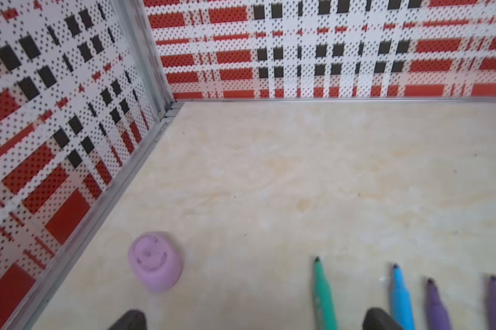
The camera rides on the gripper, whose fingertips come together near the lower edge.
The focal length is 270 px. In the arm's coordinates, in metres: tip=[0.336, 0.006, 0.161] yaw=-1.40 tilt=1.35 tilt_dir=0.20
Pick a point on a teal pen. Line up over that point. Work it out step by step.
Teal pen: pixel (328, 329)
Going straight down, the gripper lands: below the picture
Error right in the picture ~ 0.048 m
Error up in the picture ~ 0.049 m
Picture right, in the arm's axes = (cos(yaw), sin(yaw)) = (cos(-1.40), sin(-1.40)) = (0.170, -0.985)
Picture up, in the arm's axes = (-sin(yaw), cos(yaw)) = (0.985, 0.170)
Move = error right * picture right + error up * picture up = 0.048 * (0.170, -0.985) + 0.049 * (0.985, 0.170) = (0.056, -0.039) m
Goal = tip + move = (0.336, 0.006) + (0.056, -0.039) = (0.392, -0.033) m
Length of the move = sqrt(0.056**2 + (-0.039)**2) = 0.068 m
Lined up already (within 0.02 m)? 0.068 >= 0.02, so no
